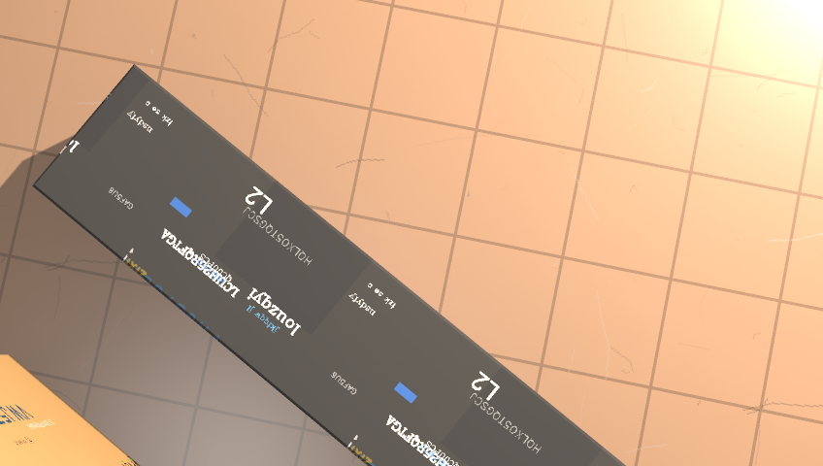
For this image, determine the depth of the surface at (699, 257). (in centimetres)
37.5
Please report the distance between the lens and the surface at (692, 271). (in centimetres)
37.5
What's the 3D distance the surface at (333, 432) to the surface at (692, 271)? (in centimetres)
12.0
